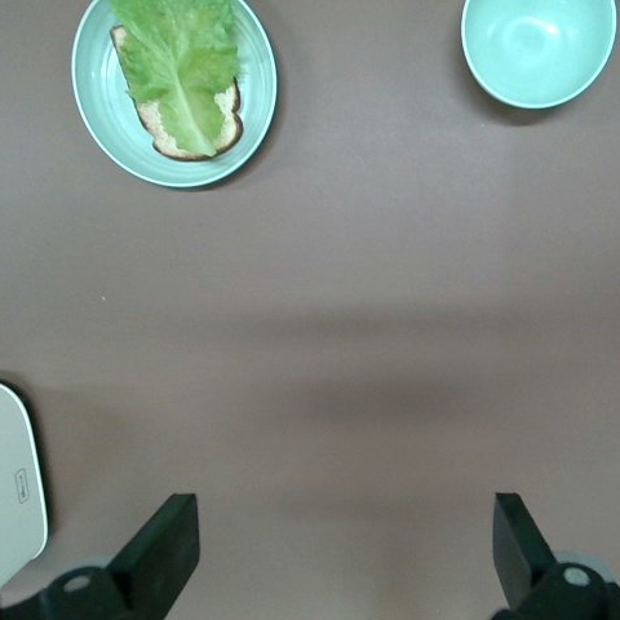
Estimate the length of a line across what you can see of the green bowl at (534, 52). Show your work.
Real size ≈ 12.5 cm
Edges: (465, 54), (609, 54)
Size in the image = 609 - 465 = 144 px
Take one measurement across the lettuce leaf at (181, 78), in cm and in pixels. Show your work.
Real size ≈ 10.4 cm
Edges: (125, 78), (234, 78)
Size in the image = 234 - 125 = 109 px
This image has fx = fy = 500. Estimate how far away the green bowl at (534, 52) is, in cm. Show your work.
Depth = focal length × real size / size in the image = 500 × 12.5 / 144 = 43.4 cm
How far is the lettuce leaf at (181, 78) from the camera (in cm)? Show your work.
Depth = focal length × real size / size in the image = 500 × 10.4 / 109 = 47.7 cm
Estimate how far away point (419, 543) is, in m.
0.597
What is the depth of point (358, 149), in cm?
51.1
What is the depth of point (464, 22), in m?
0.446
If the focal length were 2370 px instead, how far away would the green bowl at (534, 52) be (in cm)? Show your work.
Depth = focal length × real size / size in the image = 2370 × 12.5 / 144 = 205.7 cm
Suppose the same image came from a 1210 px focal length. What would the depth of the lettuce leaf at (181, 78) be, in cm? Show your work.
Depth = focal length × real size / size in the image = 1210 × 10.4 / 109 = 115.4 cm
